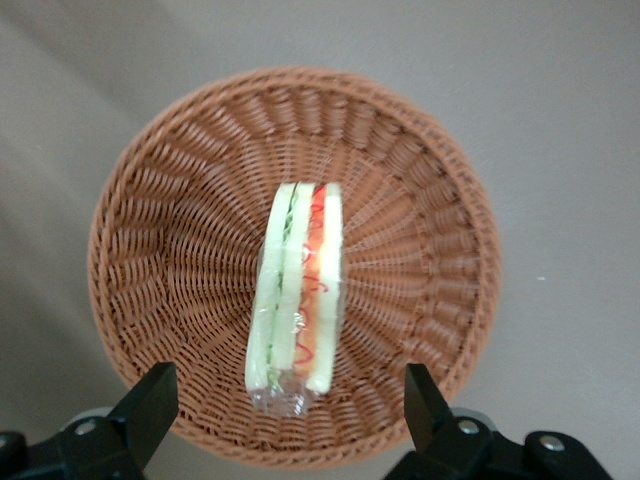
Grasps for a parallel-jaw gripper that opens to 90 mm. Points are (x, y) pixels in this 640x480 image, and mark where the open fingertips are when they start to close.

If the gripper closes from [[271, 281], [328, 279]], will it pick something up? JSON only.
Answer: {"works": false, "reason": "too_narrow"}

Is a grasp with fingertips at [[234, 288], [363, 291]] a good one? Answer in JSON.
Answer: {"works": true}

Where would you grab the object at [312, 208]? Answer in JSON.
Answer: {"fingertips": [[238, 284], [359, 285]]}

